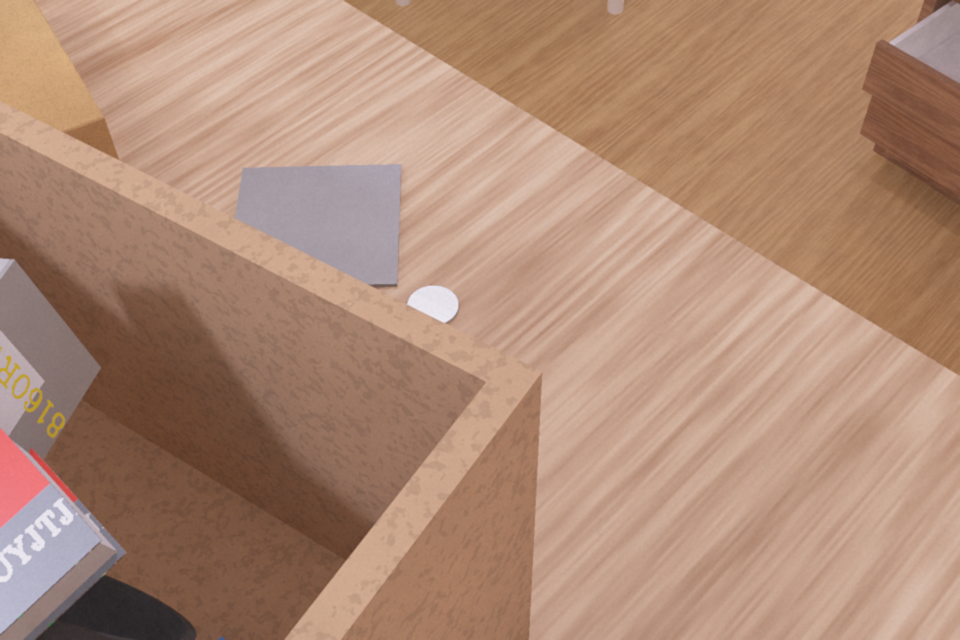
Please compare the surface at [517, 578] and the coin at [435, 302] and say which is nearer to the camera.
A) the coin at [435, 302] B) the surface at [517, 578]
B)

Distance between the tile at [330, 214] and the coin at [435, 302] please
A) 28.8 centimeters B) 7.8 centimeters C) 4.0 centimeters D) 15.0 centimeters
B)

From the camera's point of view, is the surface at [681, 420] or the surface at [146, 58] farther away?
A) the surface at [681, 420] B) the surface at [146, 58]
B)

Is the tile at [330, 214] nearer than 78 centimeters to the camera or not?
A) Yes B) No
A)

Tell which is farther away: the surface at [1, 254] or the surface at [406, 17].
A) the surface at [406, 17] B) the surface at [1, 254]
A)

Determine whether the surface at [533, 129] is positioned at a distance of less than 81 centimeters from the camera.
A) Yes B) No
A)

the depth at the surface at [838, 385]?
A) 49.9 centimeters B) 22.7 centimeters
A)

